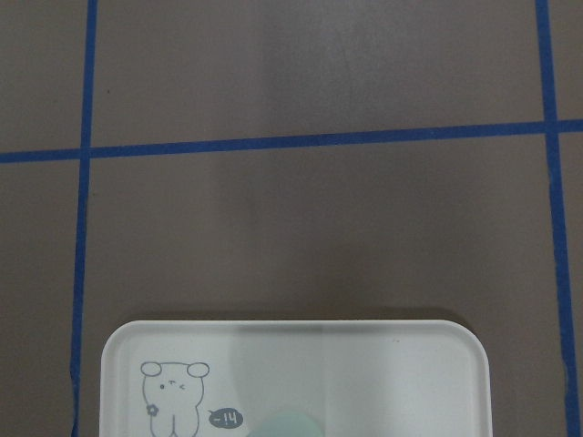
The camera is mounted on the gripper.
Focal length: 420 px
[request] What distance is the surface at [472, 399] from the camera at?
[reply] Roughly 12.7 in.
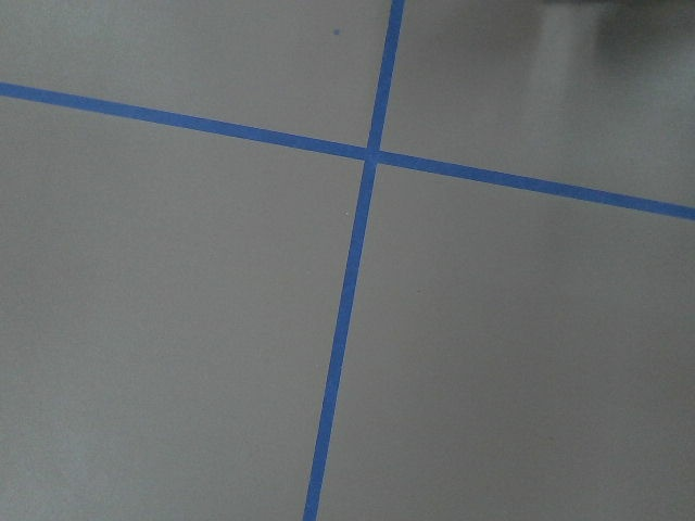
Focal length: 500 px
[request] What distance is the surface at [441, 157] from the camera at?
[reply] Roughly 15.9 in.
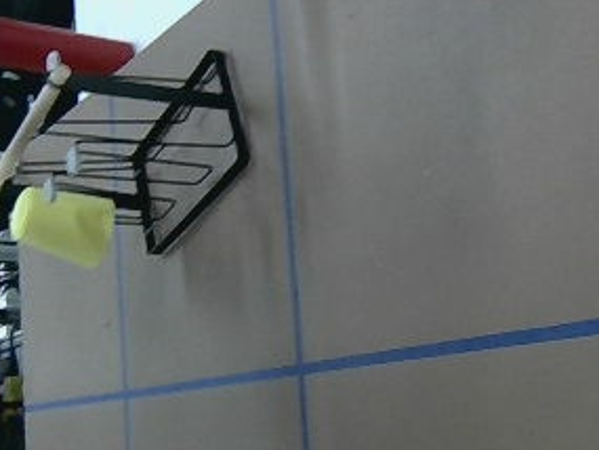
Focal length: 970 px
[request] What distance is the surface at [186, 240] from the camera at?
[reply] Roughly 41.8 in.
